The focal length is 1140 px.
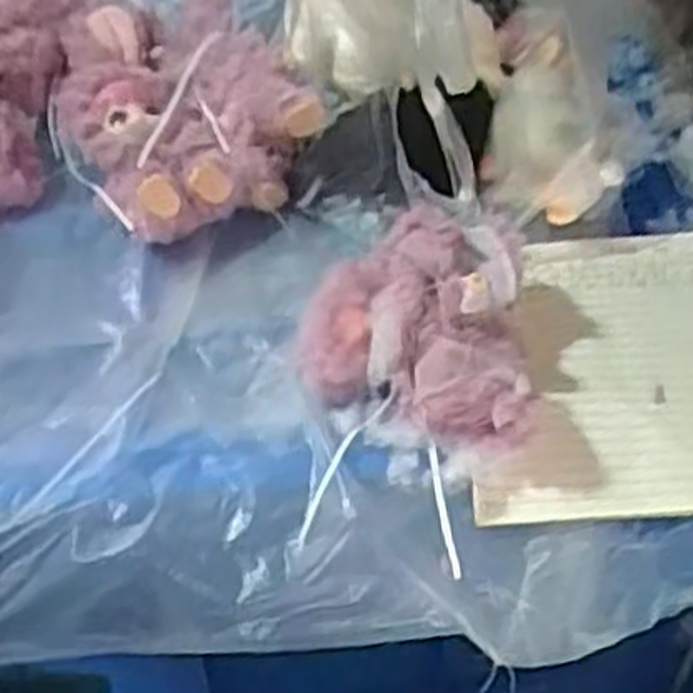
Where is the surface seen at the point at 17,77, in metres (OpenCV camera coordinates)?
(-0.209, -0.171, 0.757)

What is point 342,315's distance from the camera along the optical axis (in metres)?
0.592

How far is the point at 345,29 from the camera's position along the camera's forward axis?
2.187 ft

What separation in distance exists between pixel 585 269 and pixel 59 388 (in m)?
0.313

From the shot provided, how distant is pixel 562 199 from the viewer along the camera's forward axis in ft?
2.233

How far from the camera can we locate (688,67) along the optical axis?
5.437ft

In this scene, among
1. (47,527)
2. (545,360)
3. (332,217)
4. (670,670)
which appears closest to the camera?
(47,527)

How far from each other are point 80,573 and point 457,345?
0.217 meters

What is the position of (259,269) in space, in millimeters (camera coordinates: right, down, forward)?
(-53, -47, 710)

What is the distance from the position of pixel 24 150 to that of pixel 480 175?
0.287m

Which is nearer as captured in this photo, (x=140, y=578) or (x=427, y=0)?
(x=140, y=578)

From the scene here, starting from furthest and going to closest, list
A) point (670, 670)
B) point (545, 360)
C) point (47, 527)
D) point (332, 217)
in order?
point (670, 670) → point (332, 217) → point (545, 360) → point (47, 527)

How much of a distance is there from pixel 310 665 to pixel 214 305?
256mm

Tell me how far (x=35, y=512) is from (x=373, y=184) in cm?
29.3

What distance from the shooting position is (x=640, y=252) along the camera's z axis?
26.95 inches

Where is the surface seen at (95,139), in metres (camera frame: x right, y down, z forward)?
(-0.155, -0.128, 0.733)

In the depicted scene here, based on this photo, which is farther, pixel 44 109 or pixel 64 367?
pixel 44 109

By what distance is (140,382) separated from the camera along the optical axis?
2.004ft

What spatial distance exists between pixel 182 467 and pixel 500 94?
319 millimetres

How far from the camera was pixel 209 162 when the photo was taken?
0.693 metres

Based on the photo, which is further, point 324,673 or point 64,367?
point 324,673

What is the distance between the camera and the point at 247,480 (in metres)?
0.590

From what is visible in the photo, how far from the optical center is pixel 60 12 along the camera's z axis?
0.782 metres
